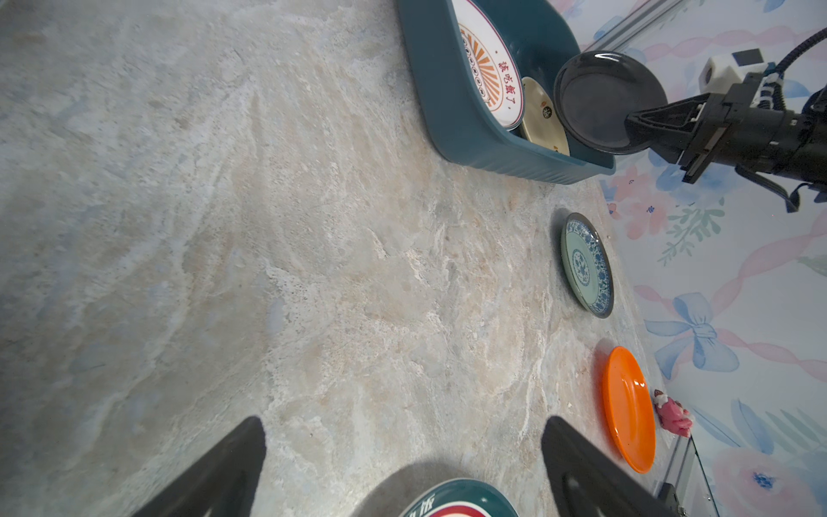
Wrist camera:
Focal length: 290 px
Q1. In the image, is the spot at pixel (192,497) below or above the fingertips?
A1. below

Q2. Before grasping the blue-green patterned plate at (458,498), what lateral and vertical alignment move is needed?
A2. 3.5 centimetres right, 13.6 centimetres down

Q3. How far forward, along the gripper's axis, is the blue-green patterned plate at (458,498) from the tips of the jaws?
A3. about 4.7 centimetres

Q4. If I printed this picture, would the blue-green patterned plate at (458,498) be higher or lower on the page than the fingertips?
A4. lower

